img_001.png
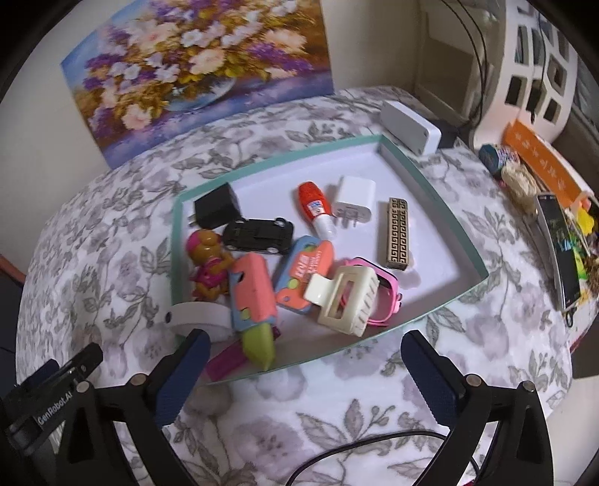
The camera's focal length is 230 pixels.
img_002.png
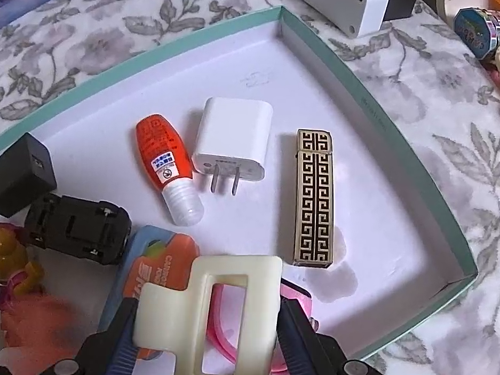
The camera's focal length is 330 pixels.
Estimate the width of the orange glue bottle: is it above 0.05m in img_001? no
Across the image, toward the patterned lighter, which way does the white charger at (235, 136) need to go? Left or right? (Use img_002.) right
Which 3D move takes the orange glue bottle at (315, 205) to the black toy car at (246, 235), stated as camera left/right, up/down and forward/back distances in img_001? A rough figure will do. left: 0.07m, down: 0.03m, back: 0.01m
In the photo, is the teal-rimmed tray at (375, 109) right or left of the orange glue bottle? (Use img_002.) right
